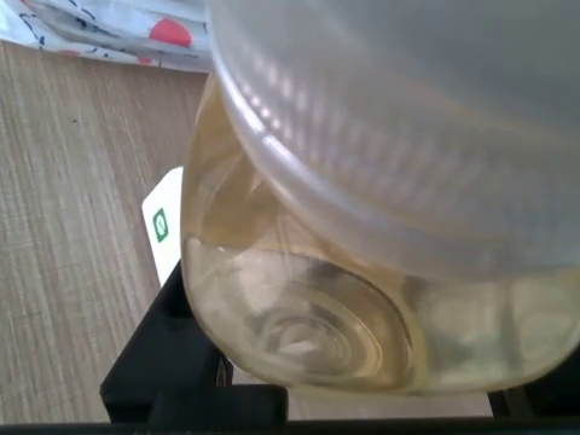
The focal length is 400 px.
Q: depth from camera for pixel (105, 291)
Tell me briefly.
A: The distance from the camera to pixel (105, 291) is 23.1 centimetres.
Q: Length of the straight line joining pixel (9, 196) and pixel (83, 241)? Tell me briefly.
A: Straight-line distance, pixel (9, 196) to pixel (83, 241): 4.5 centimetres.
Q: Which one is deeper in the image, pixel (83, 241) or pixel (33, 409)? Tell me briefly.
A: Between pixel (33, 409) and pixel (83, 241), the object deeper in the scene is pixel (83, 241).
